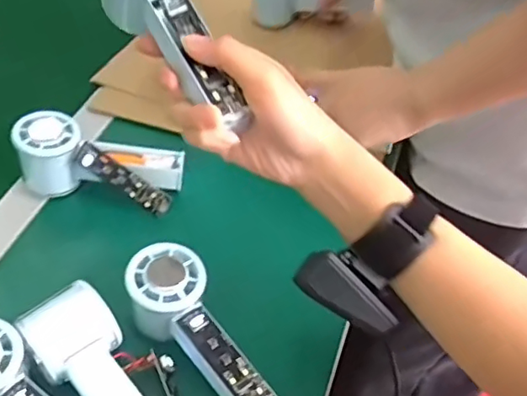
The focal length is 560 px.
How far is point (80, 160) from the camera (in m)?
0.493
